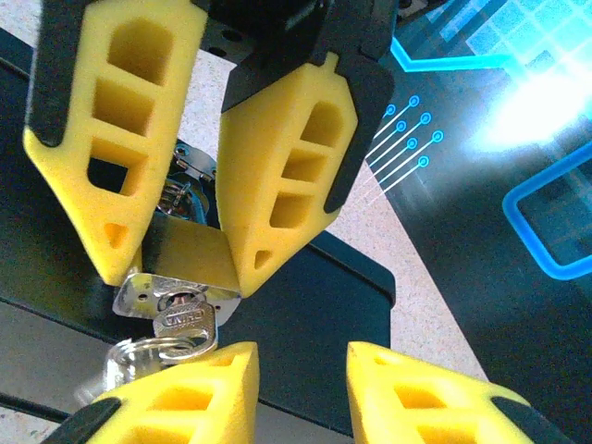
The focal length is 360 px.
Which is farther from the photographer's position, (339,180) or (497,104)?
(497,104)

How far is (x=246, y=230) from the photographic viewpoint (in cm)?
9.5

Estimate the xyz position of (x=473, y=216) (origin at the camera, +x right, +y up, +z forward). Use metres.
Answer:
(0.257, 0.013, 0.528)

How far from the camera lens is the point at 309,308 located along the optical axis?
0.148 meters

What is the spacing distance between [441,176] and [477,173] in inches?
2.11

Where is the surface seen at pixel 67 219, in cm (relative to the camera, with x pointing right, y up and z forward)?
(-7.4, 0.2, 11.6)

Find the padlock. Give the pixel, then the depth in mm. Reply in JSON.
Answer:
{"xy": [183, 253], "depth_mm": 94}

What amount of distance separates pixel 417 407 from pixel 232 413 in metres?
0.036

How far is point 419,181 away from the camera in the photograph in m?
0.583

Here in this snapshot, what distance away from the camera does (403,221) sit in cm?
60.5

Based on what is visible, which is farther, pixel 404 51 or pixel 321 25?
pixel 404 51

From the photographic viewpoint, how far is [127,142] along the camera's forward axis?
0.237 ft

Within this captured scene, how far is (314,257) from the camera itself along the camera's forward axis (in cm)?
16.4

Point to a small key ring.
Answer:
(152,350)

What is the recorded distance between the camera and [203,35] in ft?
0.376

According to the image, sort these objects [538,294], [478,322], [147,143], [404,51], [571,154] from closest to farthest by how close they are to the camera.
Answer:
[147,143] → [571,154] → [538,294] → [478,322] → [404,51]

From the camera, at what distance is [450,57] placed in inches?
21.31

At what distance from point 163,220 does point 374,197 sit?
20.71 inches

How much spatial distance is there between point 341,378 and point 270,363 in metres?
0.032
